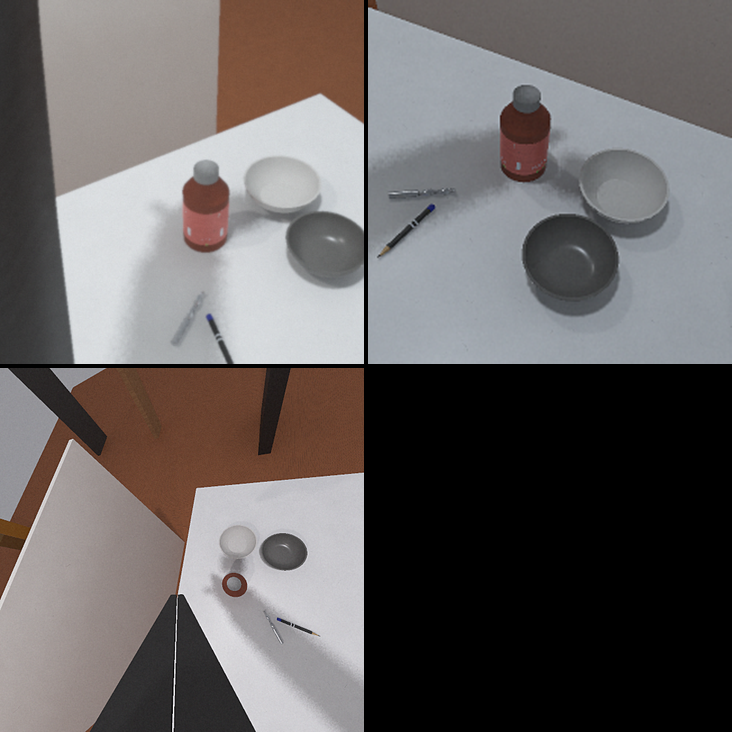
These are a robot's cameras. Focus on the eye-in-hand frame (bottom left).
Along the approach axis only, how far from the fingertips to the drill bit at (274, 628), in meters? Still 0.191 m.
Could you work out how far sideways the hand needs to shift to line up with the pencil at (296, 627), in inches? That's 11.1 in to the right.
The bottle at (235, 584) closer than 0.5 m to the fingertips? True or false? true
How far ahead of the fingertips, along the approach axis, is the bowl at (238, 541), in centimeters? 32.4 cm along the approach axis.
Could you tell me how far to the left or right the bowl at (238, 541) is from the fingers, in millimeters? Probably 185 mm to the right.
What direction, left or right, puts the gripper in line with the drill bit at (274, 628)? Pretty sure it's right.
